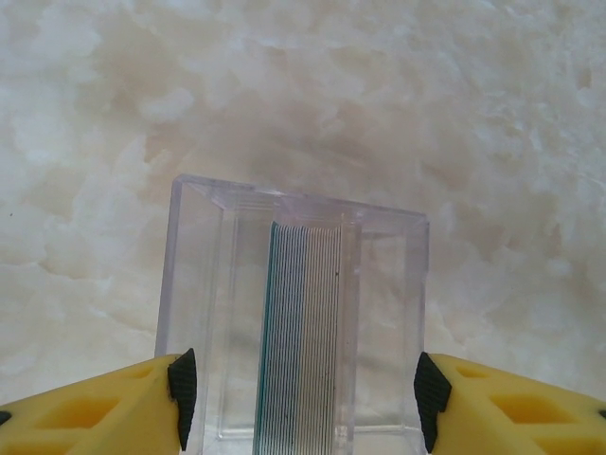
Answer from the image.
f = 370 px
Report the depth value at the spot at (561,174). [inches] About 9.1 in from the camera.
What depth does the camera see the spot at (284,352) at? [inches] Approximately 7.0 in.
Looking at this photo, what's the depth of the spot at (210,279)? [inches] It's about 6.9 in away.
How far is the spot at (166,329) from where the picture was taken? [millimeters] Its depth is about 169 mm.
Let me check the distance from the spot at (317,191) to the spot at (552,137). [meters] roughly 0.161 m
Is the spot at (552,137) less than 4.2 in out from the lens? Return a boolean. False
